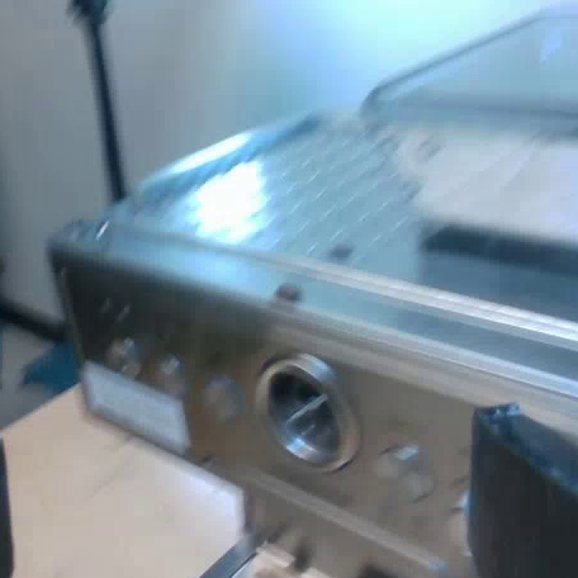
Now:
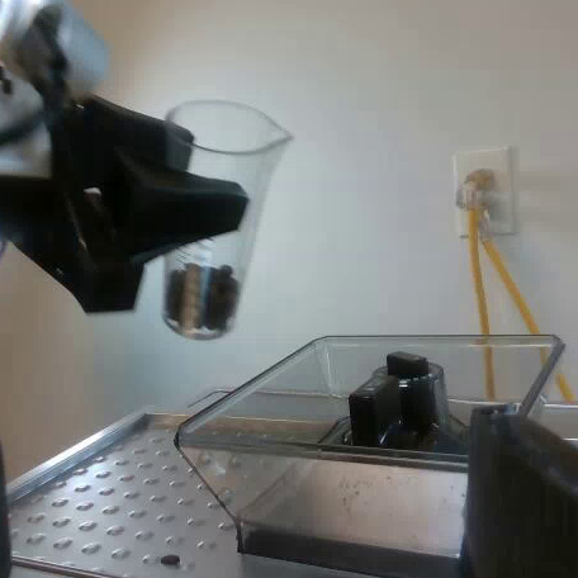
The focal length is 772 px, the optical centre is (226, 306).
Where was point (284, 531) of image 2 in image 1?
[483, 226]
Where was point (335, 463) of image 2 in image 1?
[570, 139]
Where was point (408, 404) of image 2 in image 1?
out of view
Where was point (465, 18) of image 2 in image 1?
out of view
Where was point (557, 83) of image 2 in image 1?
out of view
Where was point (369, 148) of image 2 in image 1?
out of view
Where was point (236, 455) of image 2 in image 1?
[436, 131]
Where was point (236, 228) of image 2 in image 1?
out of view
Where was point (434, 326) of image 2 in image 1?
out of view
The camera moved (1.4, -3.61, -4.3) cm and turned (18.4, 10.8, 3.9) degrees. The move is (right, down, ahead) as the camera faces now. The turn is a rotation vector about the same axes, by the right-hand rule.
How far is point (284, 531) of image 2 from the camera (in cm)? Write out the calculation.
In image 1: (483, 226)
Lens distortion: small
With the camera's turn undone = (483, 226) rotated by (-18.4, -10.8, -3.9) degrees = (333, 463)
Disparity in y = 463 − 531 = -68 px
Pixels from centre = 463 − 306 = 157 px
Depth = (focal length × move down − pixels from centre × move ahead) ÷ disparity = (772 × (-3.61) − 157 × (-4.3)) ÷ (-68) = (-2786.92 − (-675.1)) ÷ (-68) = -2111.82 ÷ (-68) = 31.1 cm
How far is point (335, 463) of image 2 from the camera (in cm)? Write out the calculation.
In image 1: (570, 139)
Lens distortion: small
With the camera's turn undone = (570, 139) rotated by (-18.4, -10.8, -3.9) degrees = (399, 376)
Disparity in y = 376 − 463 = -87 px
Pixels from centre = 376 − 306 = 70 px
Depth = (focal length × move down − pixels from centre × move ahead) ÷ disparity = (772 × (-3.61) − 70 × (-4.3)) ÷ (-87) = (-2786.92 − (-301)) ÷ (-87) = -2485.92 ÷ (-87) = 28.6 cm
